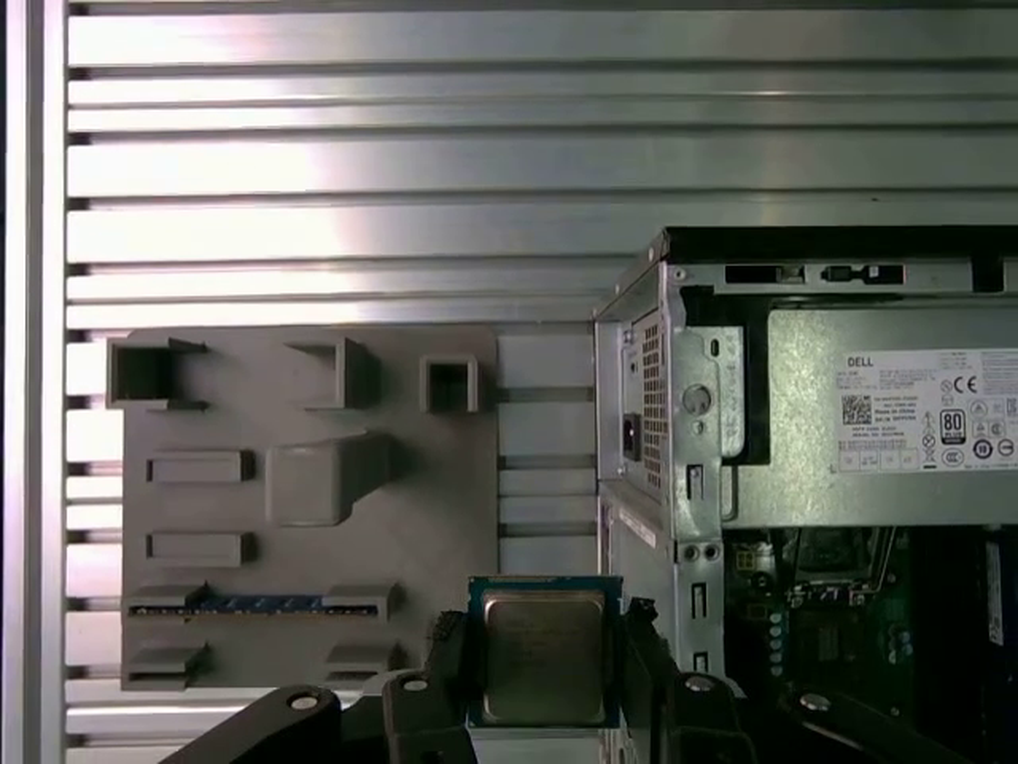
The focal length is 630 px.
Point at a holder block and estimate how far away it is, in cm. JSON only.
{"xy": [304, 495], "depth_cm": 22.8}
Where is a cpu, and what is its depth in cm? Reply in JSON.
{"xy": [541, 650], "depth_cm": 15.2}
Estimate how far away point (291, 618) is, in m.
0.36
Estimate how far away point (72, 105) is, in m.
0.38
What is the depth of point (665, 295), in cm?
21.0
